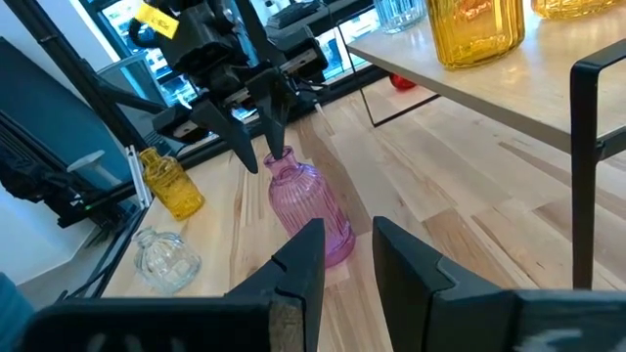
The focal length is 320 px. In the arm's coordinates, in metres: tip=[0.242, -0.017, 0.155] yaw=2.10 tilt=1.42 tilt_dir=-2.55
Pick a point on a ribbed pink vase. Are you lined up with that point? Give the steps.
Ribbed pink vase: at (303, 201)
Where the gripper would land if it went straight down: below the picture
Error right in the picture ≈ -0.061 m
Error up in the picture ≈ 0.156 m
Picture right, in the arm's axes = (cos(yaw), sin(yaw)) = (cos(2.10), sin(2.10)) = (-0.505, 0.863)
Picture up, in the arm's axes = (-sin(yaw), cos(yaw)) = (-0.863, -0.505)
Move = error right · picture right + error up · picture up = -0.061 · (-0.505, 0.863) + 0.156 · (-0.863, -0.505) = (-0.104, -0.131) m
Target = tip + move = (0.242, -0.017) + (-0.104, -0.131) = (0.138, -0.148) m
Length of the move = √((-0.104)² + (-0.131)²) = 0.167 m
Lined up (within 0.02 m)? 0.167 ≥ 0.02, so no
